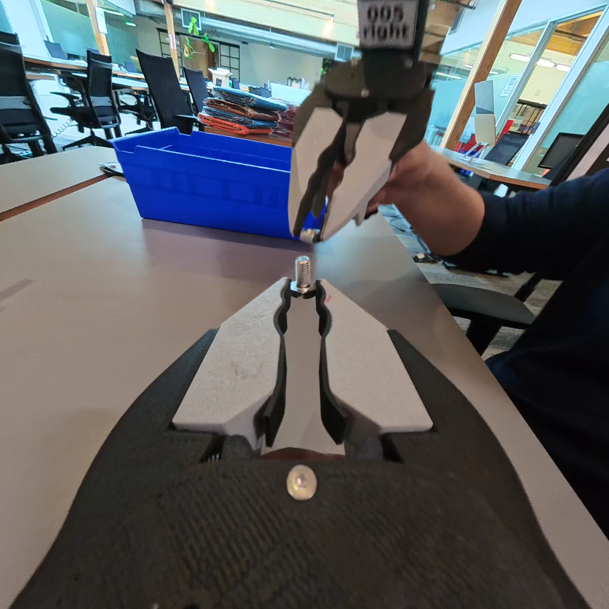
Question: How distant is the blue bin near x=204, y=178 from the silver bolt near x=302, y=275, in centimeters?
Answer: approx. 29.9 cm

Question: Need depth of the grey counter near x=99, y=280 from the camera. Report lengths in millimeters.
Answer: approx. 270 mm

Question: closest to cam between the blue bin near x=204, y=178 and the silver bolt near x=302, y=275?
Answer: the silver bolt

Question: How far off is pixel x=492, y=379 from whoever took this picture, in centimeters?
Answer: approx. 24.5 cm

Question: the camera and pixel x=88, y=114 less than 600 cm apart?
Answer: yes

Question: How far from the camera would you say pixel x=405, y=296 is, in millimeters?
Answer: approx. 337 mm

